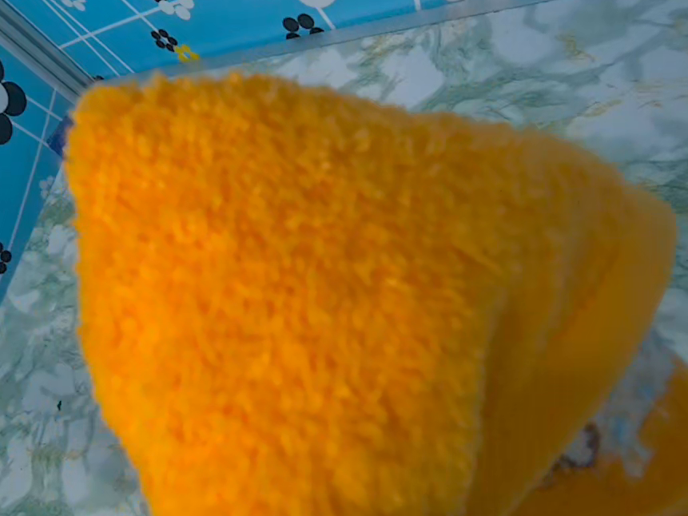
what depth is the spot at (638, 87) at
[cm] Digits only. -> 42.1
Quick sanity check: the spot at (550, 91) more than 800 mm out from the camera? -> No.
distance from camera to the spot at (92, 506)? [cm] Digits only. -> 47.6
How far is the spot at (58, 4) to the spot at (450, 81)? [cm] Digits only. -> 54.4
